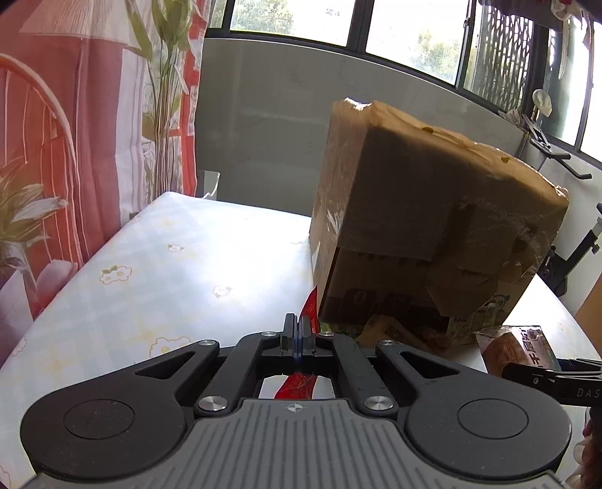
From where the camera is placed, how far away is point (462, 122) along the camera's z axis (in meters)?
1.382

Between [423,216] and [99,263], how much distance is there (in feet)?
1.295

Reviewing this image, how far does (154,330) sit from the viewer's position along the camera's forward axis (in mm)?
252

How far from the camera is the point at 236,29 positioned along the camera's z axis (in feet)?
3.736

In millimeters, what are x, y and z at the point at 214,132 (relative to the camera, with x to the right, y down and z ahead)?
(-423, -630, 1318)

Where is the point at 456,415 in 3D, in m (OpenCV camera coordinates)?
(0.037, 0.038, 0.050)

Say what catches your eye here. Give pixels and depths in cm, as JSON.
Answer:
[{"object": "floral tablecloth", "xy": [157, 263], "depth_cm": 34.3}]

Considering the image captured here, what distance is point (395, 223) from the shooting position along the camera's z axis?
0.241 meters

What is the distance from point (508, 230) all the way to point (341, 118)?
8.57 inches

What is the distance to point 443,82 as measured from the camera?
1.344m

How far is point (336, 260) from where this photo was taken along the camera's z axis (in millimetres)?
267

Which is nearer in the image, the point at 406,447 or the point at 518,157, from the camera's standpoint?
the point at 406,447

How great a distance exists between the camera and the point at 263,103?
4.156 ft

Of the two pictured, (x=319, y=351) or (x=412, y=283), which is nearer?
(x=319, y=351)

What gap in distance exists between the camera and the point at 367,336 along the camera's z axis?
0.252m

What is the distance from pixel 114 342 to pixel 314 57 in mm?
1447

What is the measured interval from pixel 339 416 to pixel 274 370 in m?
0.051

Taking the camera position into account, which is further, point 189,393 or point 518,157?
point 518,157
